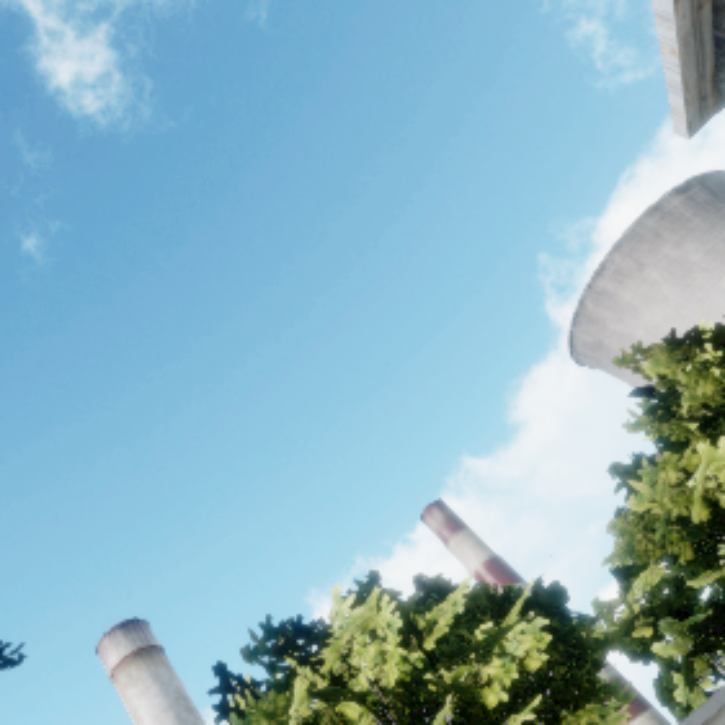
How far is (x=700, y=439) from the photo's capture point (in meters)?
18.6

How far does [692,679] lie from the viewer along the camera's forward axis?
73.8 ft

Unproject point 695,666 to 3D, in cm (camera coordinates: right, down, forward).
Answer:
(842, 812, 2271)

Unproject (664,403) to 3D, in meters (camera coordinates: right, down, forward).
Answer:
(6.00, 0.98, 18.27)

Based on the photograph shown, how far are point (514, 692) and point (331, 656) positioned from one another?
2534mm

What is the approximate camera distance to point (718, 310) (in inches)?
3341

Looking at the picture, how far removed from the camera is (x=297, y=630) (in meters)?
11.2

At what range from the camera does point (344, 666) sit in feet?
38.9

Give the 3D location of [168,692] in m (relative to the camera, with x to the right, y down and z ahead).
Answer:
(-17.22, 28.91, 68.00)

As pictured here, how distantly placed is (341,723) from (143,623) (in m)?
67.5

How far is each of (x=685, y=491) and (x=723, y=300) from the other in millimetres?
72421

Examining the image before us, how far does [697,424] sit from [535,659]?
31.4ft

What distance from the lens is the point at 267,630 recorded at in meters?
11.8

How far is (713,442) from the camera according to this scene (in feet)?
65.8

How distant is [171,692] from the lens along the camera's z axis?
68.1 meters

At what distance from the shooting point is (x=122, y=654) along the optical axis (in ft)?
230
